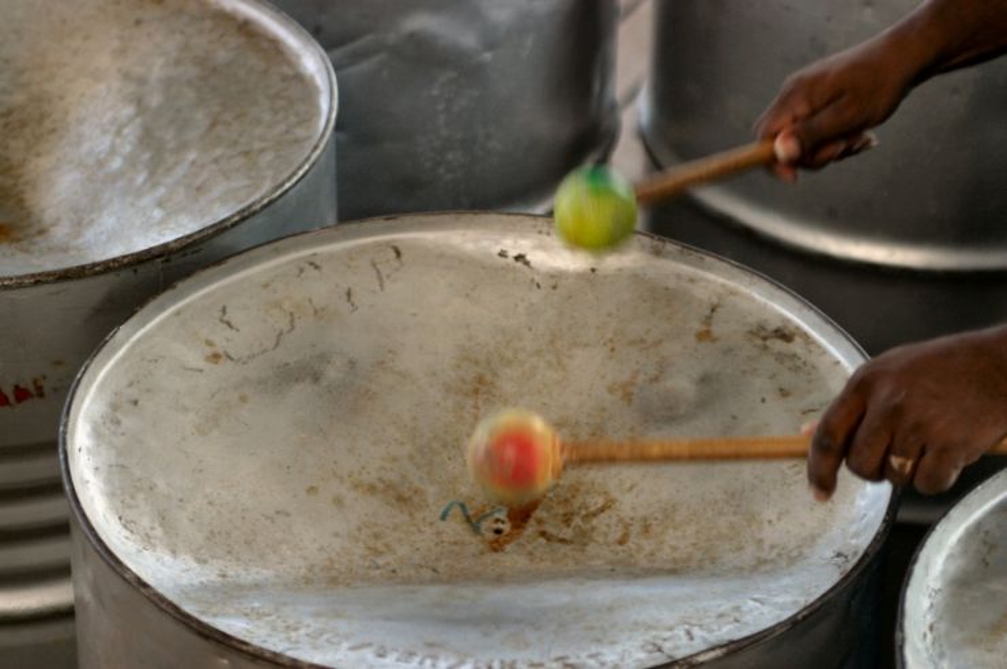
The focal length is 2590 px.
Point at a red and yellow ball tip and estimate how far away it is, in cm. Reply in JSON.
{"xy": [515, 456], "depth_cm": 168.9}
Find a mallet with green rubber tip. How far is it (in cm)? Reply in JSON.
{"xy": [617, 200], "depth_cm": 183.2}
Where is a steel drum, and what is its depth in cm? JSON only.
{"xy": [374, 492], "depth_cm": 196.7}
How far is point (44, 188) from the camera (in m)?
2.286
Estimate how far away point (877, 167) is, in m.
2.226
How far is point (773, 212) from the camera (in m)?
2.325
